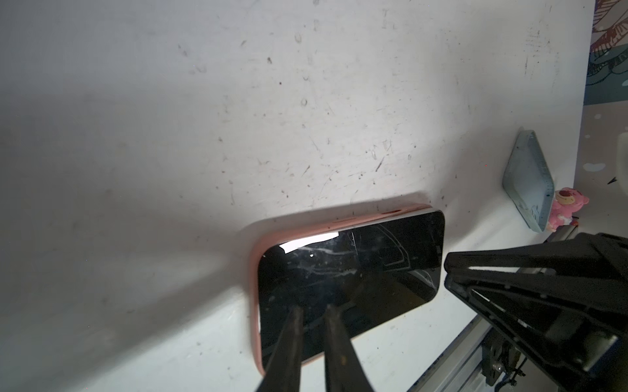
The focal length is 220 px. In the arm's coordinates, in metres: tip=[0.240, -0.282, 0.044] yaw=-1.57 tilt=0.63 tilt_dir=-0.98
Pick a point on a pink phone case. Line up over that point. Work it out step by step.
Pink phone case: at (284, 236)
Where the gripper would land: (285, 290)
Error right in the picture: about 0.002 m
Error up in the picture: about 0.026 m
Picture right, in the arm's axes = (cos(yaw), sin(yaw)) = (cos(-1.57), sin(-1.57)) = (0.001, -1.000)
Picture up, in the arm's axes = (-sin(yaw), cos(yaw)) = (1.000, 0.001)
Move = error right * picture right + error up * picture up = 0.002 * (0.001, -1.000) + 0.026 * (1.000, 0.001) = (0.026, -0.002) m
Goal = tip + move = (0.240, -0.282) + (0.026, -0.002) = (0.266, -0.284) m
Distance to move = sqrt(0.026^2 + (-0.002)^2) = 0.026 m
Lined up already (within 0.02 m)? 0.026 >= 0.02, so no
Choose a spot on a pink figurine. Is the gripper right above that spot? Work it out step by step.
Pink figurine: at (570, 200)
Where the gripper would land: (285, 290)
Error right in the picture: about 0.445 m
Error up in the picture: about 0.007 m
Picture right, in the arm's axes = (cos(yaw), sin(yaw)) = (cos(-1.57), sin(-1.57)) = (0.001, -1.000)
Picture up, in the arm's axes = (-sin(yaw), cos(yaw)) = (1.000, 0.001)
Move = error right * picture right + error up * picture up = 0.445 * (0.001, -1.000) + 0.007 * (1.000, 0.001) = (0.007, -0.445) m
Goal = tip + move = (0.240, -0.282) + (0.007, -0.445) = (0.247, -0.727) m
Distance to move = sqrt(0.007^2 + (-0.445)^2) = 0.445 m
Lined up (within 0.02 m)? 0.445 >= 0.02, so no
